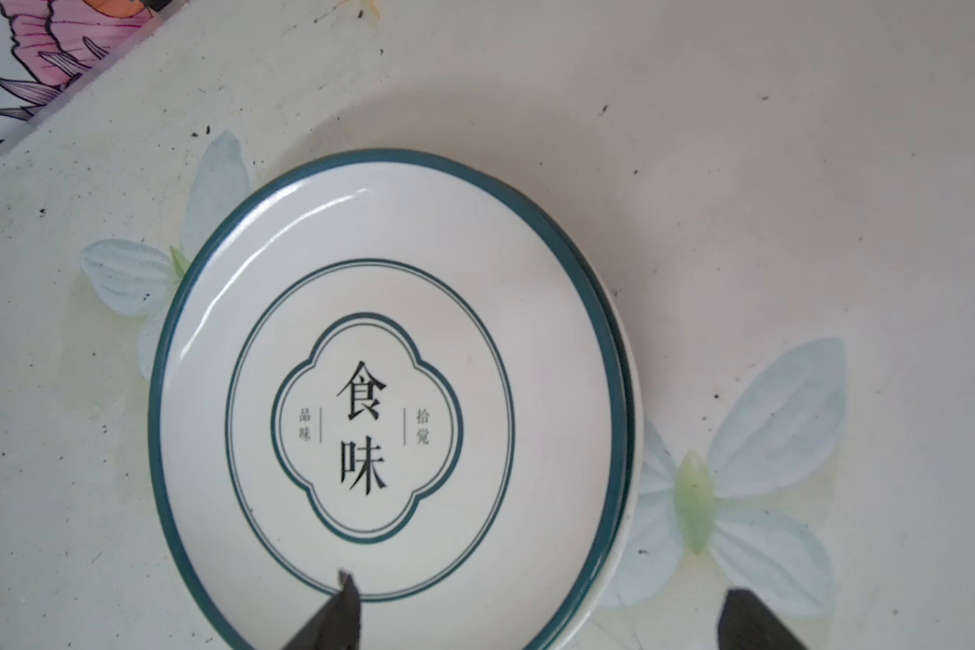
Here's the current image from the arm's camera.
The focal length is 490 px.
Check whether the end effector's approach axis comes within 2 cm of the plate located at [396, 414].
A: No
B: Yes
A
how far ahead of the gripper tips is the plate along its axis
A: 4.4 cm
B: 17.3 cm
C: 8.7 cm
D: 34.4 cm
C
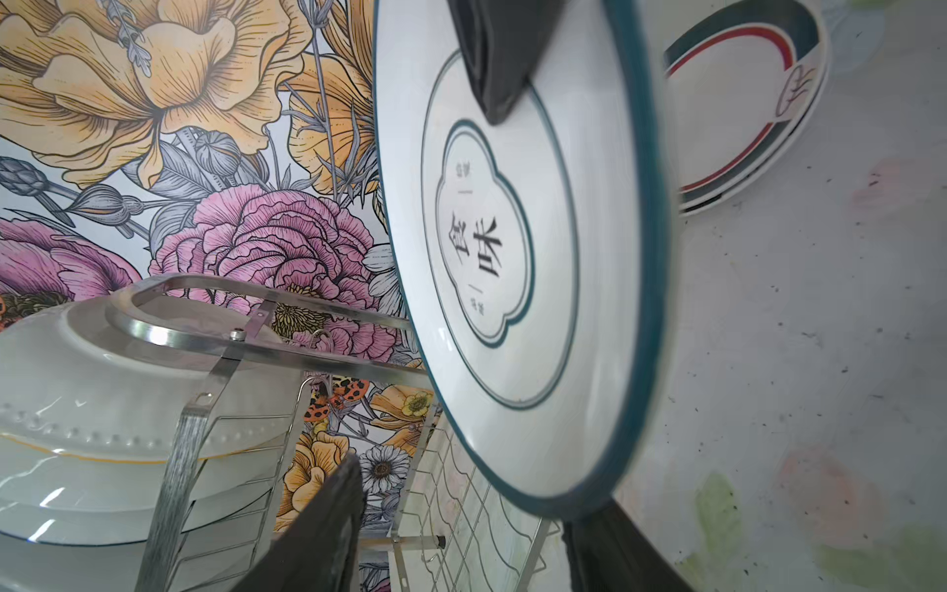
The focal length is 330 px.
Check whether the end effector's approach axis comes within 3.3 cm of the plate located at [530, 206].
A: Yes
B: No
B
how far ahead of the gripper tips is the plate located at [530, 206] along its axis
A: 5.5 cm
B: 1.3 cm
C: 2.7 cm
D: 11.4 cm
C
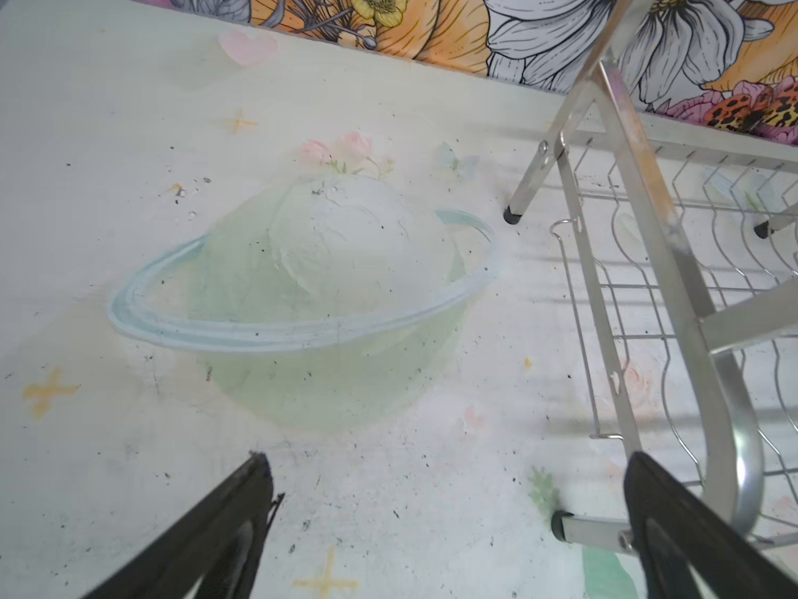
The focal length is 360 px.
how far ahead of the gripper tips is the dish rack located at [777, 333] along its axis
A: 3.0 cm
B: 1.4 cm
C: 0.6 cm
A
